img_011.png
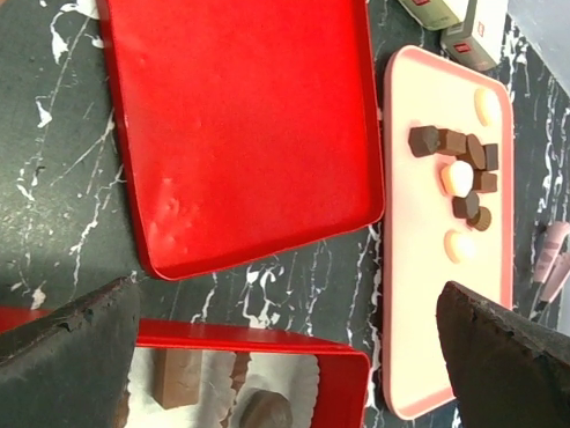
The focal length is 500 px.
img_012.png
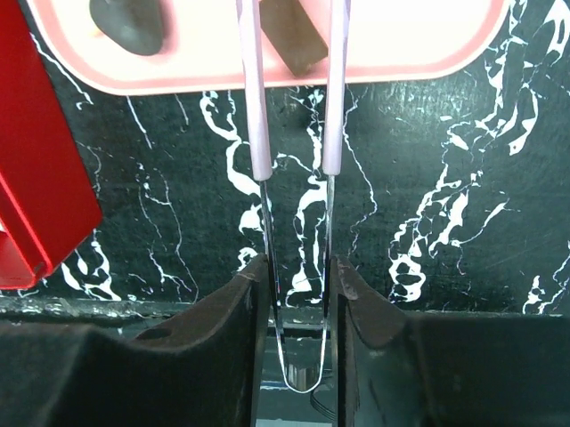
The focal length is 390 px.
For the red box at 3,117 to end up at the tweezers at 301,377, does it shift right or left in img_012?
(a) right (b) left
(a) right
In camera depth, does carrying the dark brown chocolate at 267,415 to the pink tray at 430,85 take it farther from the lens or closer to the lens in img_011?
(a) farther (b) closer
(a) farther
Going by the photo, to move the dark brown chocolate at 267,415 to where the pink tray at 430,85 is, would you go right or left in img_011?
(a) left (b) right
(b) right
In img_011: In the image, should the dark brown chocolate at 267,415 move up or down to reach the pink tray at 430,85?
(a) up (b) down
(a) up
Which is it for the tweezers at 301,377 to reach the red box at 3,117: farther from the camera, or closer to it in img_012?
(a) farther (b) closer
(b) closer
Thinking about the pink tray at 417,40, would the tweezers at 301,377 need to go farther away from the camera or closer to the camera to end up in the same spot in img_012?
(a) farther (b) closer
(b) closer
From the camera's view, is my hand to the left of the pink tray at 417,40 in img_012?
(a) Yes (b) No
(a) Yes
